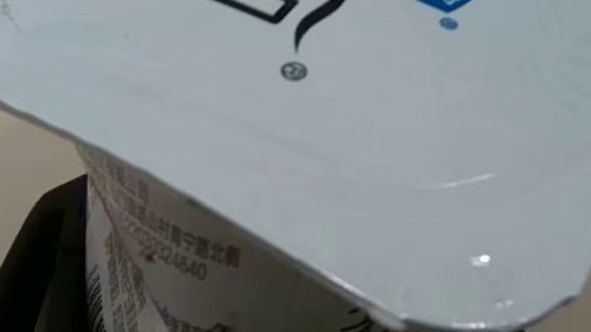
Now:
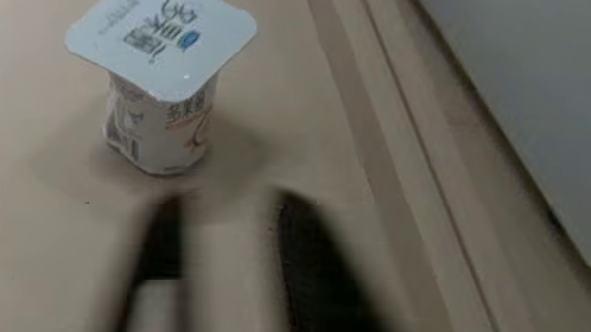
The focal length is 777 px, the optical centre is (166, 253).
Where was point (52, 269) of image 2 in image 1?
out of view
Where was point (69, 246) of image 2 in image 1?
out of view
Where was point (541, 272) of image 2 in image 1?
out of view
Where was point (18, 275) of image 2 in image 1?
out of view
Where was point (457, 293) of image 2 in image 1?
out of view
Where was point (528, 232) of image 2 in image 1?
out of view
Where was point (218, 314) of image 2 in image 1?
out of view
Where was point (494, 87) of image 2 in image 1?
out of view
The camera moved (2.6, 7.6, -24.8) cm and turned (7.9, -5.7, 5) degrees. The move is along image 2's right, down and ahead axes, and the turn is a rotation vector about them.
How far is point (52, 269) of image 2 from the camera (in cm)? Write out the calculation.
Match in image 1: out of view, so can't triangulate
Estimated depth ≈ 31.4 cm
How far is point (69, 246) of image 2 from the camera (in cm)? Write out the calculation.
Match in image 1: out of view, so can't triangulate
Estimated depth ≈ 32.1 cm
